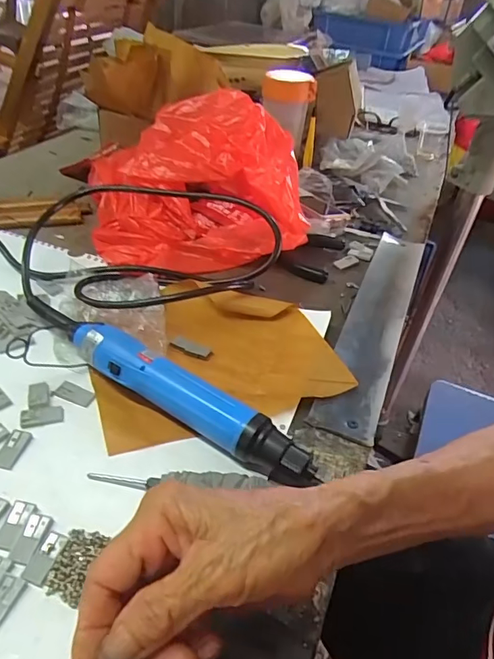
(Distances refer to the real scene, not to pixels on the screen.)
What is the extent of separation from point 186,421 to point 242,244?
259 millimetres

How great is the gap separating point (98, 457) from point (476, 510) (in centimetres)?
23.4

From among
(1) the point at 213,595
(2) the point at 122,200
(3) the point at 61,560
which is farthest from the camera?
(2) the point at 122,200

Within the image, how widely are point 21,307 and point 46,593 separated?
258mm

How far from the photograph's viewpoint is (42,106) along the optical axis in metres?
1.429

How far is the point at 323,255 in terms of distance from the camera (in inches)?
22.34

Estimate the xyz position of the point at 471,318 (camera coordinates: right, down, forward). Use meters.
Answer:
(0.807, -0.040, 1.736)

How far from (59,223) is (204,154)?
19.5 cm

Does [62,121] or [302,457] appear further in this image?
[62,121]

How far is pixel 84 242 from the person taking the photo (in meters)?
0.549

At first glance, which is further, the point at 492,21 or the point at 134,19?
the point at 134,19

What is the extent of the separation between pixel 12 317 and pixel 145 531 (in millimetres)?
289

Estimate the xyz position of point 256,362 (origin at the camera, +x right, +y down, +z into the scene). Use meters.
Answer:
(0.008, 0.028, 0.409)

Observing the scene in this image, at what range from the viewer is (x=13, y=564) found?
0.879ft

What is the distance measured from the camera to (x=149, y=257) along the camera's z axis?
1.660ft

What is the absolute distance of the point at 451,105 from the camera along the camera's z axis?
2.090 ft

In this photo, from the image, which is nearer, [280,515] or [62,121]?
[280,515]

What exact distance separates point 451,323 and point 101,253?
147.1 centimetres

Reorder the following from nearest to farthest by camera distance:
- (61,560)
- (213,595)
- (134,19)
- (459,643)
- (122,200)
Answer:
(213,595) < (61,560) < (459,643) < (122,200) < (134,19)

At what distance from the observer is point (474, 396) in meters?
1.157

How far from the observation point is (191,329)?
17.38 inches

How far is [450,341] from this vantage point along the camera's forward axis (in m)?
1.565

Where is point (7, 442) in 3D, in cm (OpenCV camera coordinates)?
(-16.4, 7.7, 33.0)
